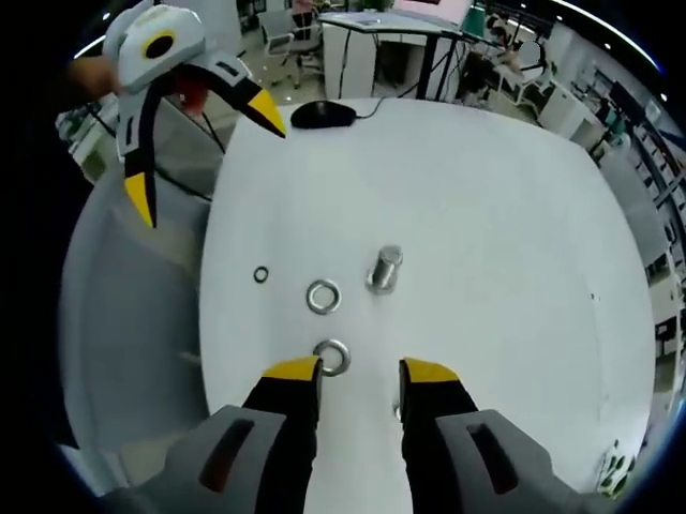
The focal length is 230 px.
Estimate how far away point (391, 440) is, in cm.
16.9
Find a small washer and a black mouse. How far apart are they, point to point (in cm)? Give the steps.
Small washer: at (319, 310), depth ~ 21.9 cm
Black mouse: at (323, 112), depth ~ 32.1 cm
Gap across the image ~ 29.8 cm
Depth gap = 32.1 - 21.9 = 10.2 cm
Straight-line distance = sqrt(gap across the image**2 + depth gap**2) = sqrt(29.8**2 + 10.2**2) = 31.5 cm
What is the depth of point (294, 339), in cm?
20.9
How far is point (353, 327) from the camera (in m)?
0.215
